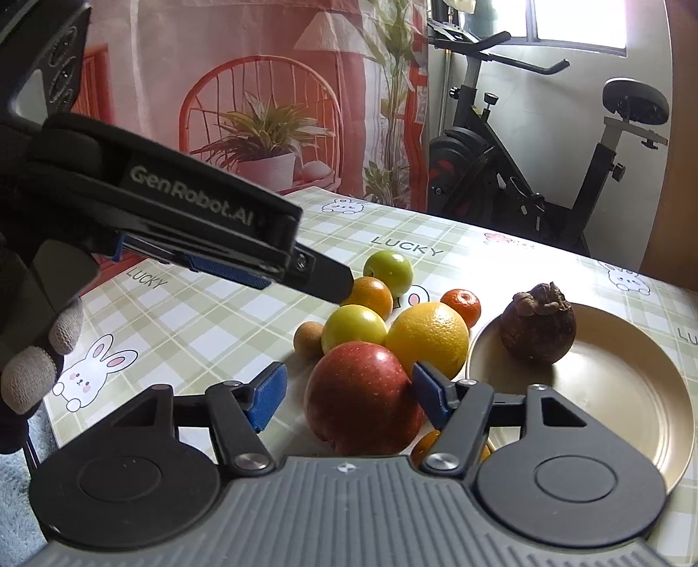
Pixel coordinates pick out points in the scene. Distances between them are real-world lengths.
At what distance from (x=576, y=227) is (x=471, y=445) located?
3.318ft

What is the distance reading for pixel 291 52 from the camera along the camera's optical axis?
0.606 meters

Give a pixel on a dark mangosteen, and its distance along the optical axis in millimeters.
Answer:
[538, 327], 187 millimeters

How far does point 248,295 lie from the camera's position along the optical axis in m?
0.324

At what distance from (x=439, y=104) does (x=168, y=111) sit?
49.95 inches

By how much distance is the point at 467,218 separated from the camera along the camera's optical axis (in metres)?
1.197

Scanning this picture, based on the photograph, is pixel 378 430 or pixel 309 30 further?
pixel 309 30

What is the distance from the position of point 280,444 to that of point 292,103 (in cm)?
71.6

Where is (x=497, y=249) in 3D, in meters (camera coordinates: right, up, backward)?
(0.198, 0.050, -0.385)

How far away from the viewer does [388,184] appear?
41.62 inches

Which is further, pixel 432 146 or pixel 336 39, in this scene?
pixel 432 146

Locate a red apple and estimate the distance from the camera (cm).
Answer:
(357, 393), 12.8 cm

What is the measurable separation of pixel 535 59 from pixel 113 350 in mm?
1492

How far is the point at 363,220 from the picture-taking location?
478 mm

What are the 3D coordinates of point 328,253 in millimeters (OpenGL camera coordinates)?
(-18, 42, -392)

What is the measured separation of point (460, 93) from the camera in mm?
1005

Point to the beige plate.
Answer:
(610, 384)

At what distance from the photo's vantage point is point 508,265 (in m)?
0.350

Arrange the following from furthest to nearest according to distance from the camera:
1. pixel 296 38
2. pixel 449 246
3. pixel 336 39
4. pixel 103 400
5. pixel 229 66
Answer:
pixel 336 39 > pixel 296 38 > pixel 229 66 > pixel 449 246 > pixel 103 400

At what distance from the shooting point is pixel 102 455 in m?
0.048
